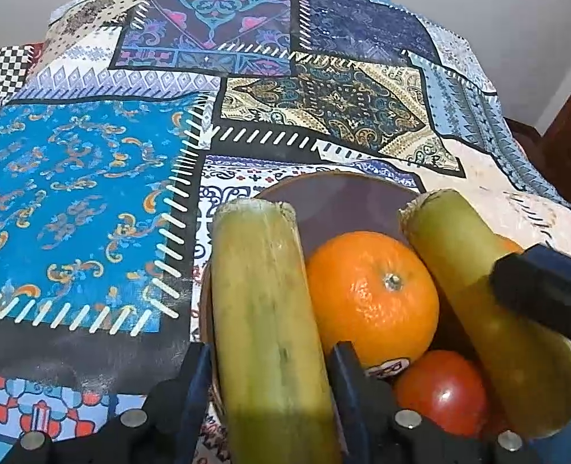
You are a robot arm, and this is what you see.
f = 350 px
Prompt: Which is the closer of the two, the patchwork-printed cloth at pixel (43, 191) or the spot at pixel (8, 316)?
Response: Pretty sure it's the spot at pixel (8, 316).

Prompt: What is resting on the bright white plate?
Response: The plate is dark brown, not white, and it holds fruit and vegetables.

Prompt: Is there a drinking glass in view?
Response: No, there is no drinking glass in view.

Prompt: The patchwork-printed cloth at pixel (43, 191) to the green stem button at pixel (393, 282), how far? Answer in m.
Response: My estimate is 0.202 m.

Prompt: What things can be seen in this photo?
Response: There are two long green vegetable pieces, an orange, a red tomato, a plate, a patterned cloth and black gripper parts.

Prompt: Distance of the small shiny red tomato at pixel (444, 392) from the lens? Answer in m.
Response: Maybe 0.109 m.

